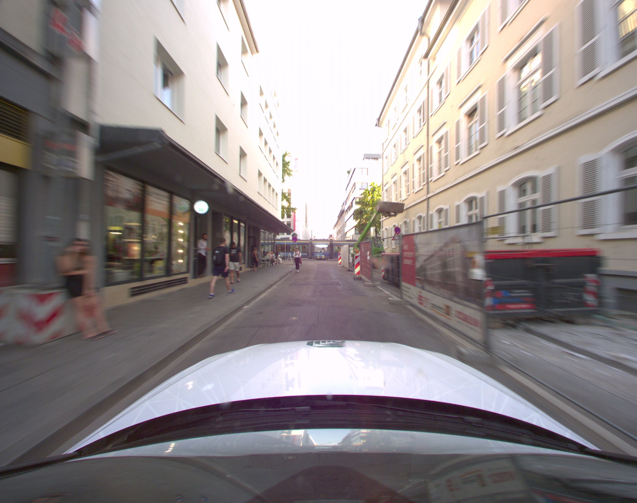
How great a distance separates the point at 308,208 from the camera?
7606cm

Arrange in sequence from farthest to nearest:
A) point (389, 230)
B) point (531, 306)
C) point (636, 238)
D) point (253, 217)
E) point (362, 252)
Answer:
point (389, 230) > point (253, 217) > point (362, 252) > point (636, 238) > point (531, 306)

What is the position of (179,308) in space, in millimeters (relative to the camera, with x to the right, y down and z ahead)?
(-3432, 1370, 5678)

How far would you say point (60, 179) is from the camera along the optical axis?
4365mm

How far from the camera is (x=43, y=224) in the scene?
4116 mm

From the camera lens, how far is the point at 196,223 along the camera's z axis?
29.9ft

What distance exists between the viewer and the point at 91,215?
498 centimetres

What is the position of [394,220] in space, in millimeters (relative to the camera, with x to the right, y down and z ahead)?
(6698, -2701, 22344)

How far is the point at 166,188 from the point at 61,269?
14.3 ft

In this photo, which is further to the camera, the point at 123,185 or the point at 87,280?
the point at 123,185

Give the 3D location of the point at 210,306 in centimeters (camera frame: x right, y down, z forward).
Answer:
(-285, 142, 605)

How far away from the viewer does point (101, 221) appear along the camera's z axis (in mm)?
5194

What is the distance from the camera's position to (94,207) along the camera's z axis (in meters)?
5.07

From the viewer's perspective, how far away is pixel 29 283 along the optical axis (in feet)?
12.6

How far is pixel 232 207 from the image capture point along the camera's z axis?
41.4 ft

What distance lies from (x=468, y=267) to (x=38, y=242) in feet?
23.3

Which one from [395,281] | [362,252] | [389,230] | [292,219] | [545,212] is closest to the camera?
[545,212]

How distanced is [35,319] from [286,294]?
18.2 feet

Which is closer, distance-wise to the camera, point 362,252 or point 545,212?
point 545,212

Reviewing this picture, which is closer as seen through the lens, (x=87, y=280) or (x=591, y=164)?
(x=87, y=280)

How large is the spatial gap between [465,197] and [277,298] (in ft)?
32.4

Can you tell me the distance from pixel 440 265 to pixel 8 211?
24.2 ft

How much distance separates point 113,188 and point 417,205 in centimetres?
1645
